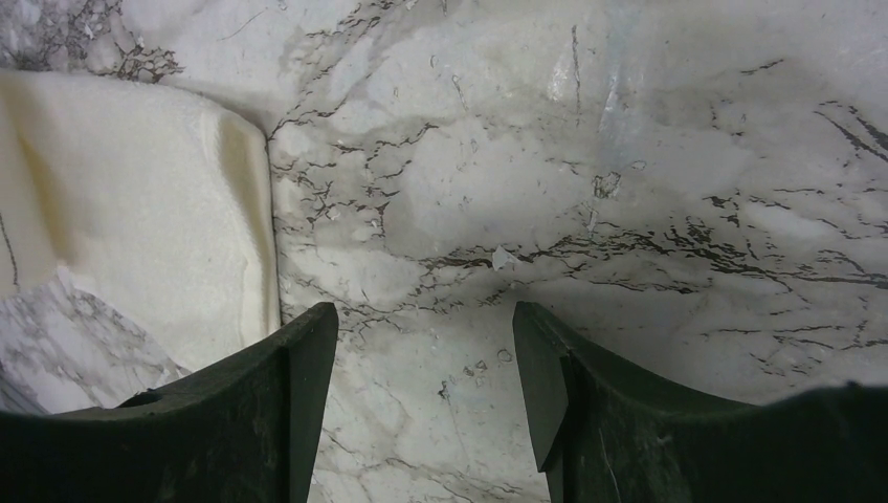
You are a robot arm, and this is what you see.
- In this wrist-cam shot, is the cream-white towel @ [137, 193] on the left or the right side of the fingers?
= left
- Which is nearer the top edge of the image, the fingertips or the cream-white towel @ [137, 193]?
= the cream-white towel @ [137, 193]
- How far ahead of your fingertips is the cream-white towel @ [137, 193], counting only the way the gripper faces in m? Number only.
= 0.116
